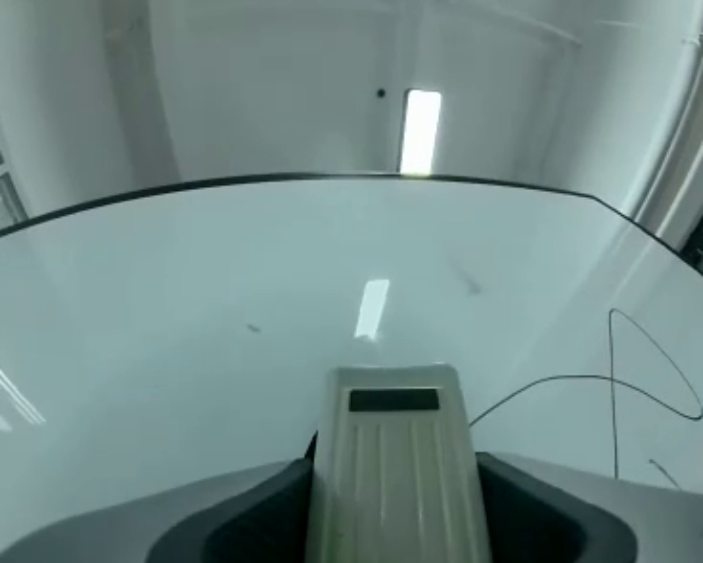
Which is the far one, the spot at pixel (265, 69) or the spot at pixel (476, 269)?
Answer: the spot at pixel (265, 69)
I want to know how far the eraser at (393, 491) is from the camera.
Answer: 7.9 centimeters
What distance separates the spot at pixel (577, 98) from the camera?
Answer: 158.2 centimeters
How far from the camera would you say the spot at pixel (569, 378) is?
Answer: 14.8 centimeters
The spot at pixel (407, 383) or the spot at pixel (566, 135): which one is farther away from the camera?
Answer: the spot at pixel (566, 135)
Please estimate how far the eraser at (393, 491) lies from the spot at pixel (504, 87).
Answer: 266.3 centimeters
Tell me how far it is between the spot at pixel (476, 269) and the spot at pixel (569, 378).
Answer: 12.1 centimeters
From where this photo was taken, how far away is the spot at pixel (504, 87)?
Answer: 187.3 centimeters
